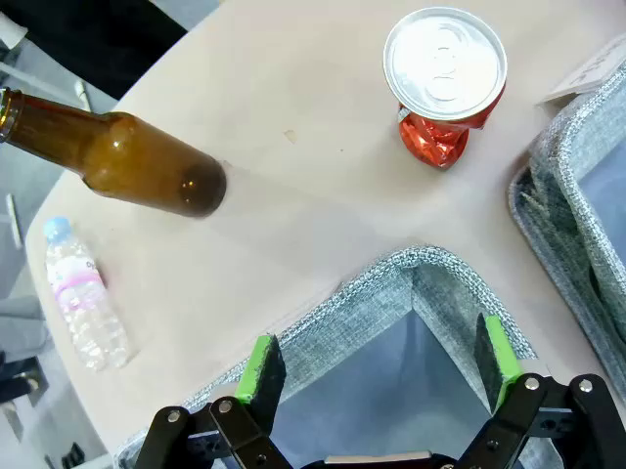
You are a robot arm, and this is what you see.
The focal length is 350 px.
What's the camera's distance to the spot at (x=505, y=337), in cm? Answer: 10 cm
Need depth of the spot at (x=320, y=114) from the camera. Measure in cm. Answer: 27 cm
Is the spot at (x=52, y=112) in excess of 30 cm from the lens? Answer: nope
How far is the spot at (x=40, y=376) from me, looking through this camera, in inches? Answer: 63 in
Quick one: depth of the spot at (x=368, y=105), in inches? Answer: 10 in
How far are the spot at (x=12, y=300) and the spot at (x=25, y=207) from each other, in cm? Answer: 68 cm
